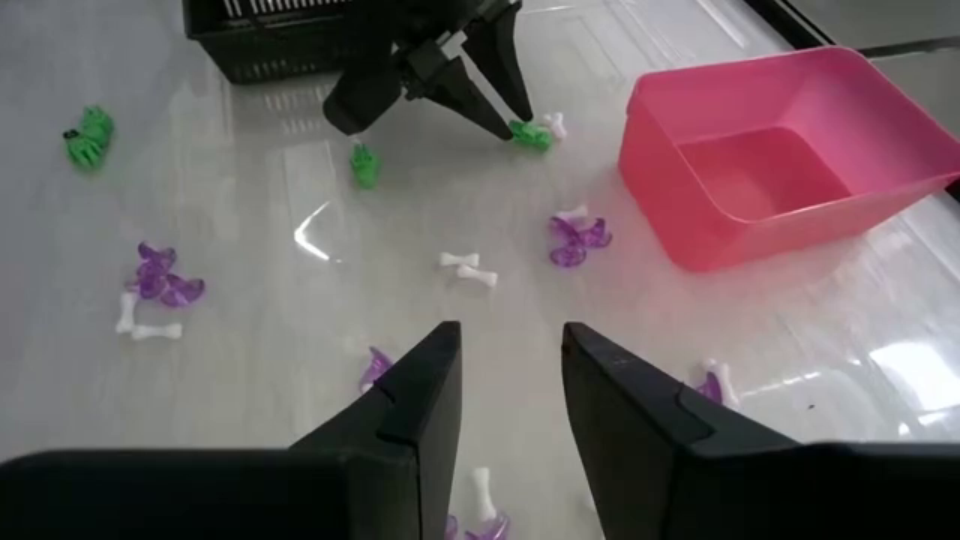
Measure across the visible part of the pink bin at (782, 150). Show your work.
Physical size ≈ 19.4 cm
Edges: (627, 184), (926, 115)
Size in pixels = sqrt((926 - 627)^2 + (184 - 115)^2) = 307 px
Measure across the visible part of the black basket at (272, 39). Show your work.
Physical size ≈ 10.4 cm
Edges: (200, 42), (350, 42)
Size in pixels = 350 - 200 = 150 px
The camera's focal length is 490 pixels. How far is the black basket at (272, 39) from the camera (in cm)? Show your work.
Distance = focal length * physical size / size in pixels = 490 * 10.4 / 150 = 34.0 cm
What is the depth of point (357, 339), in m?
0.279
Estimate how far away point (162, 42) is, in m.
0.412
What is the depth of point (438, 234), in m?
0.322
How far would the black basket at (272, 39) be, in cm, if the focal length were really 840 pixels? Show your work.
Distance = focal length * physical size / size in pixels = 840 * 10.4 / 150 = 58.2 cm
